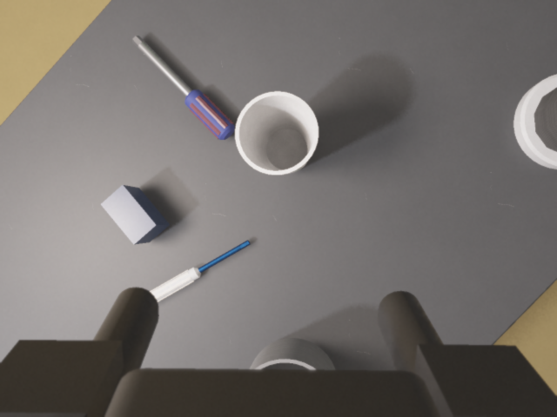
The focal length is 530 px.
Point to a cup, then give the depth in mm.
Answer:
(277, 133), 533 mm

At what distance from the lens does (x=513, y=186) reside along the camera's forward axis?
513 millimetres

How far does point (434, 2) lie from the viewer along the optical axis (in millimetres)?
525

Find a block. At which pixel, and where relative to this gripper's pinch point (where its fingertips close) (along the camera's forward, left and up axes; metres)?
[135, 215], offset (0.350, 0.134, 0.024)

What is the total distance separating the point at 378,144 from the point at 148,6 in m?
0.281

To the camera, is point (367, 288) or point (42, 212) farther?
point (42, 212)

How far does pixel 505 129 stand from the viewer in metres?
0.515

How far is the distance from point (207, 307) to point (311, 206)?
0.149m

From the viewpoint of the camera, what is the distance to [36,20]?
142.1cm

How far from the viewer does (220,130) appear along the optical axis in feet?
1.713

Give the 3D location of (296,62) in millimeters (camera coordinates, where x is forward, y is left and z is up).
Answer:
(537, -18, 149)

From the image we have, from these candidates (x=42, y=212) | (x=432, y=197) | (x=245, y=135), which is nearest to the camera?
(x=245, y=135)

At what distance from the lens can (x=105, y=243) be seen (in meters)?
0.553

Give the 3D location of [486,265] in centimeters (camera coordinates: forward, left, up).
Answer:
(51.4, -20.3, -5.6)

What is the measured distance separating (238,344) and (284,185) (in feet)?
0.553

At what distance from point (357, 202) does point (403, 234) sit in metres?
0.055

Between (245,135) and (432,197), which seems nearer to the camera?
(245,135)

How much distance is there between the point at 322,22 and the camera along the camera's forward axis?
53.5 centimetres

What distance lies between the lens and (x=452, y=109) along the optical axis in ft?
1.708

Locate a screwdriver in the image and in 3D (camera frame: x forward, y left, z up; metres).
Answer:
(191, 274), at (0.530, 0.087, -0.067)
